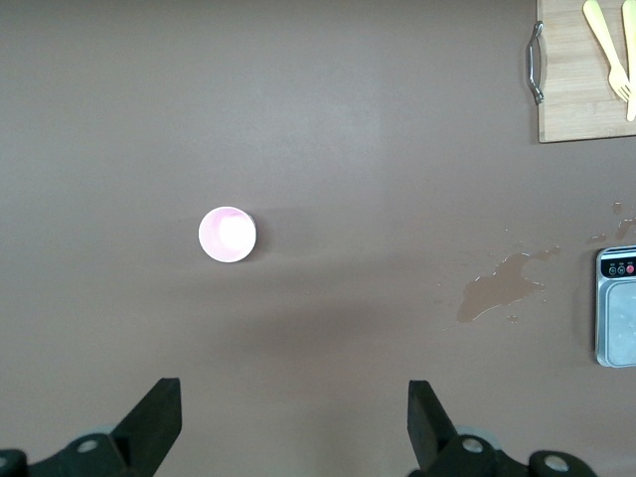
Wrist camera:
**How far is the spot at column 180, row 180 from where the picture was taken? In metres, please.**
0.588 meters

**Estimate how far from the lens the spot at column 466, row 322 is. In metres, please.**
0.636 meters

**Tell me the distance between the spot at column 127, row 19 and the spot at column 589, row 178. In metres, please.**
0.745 meters

